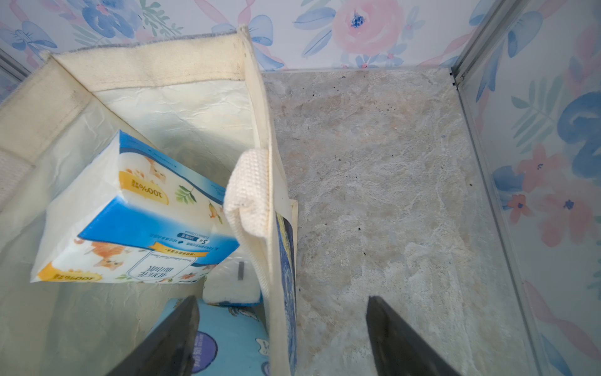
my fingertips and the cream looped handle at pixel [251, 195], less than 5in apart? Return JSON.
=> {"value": true}
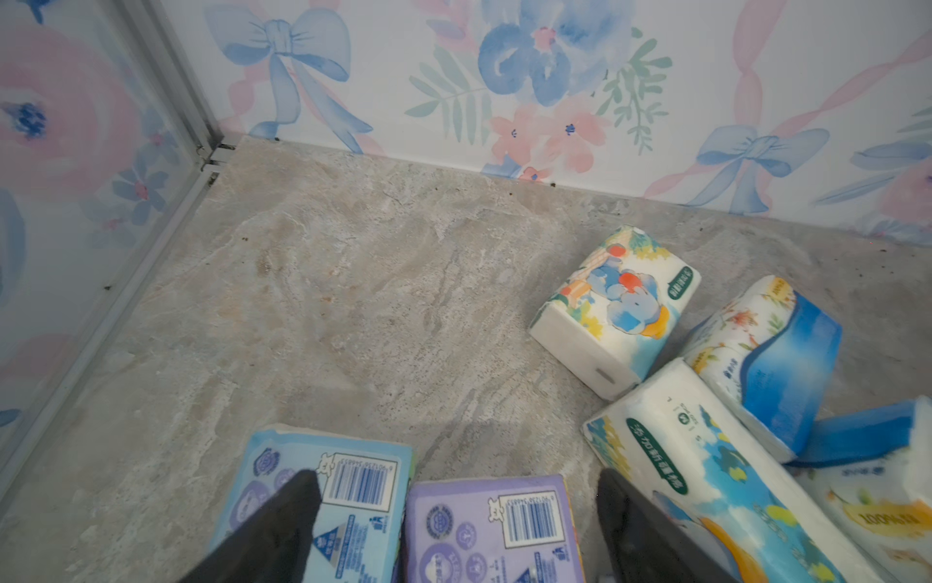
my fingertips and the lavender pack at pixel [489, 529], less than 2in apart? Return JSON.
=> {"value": false}
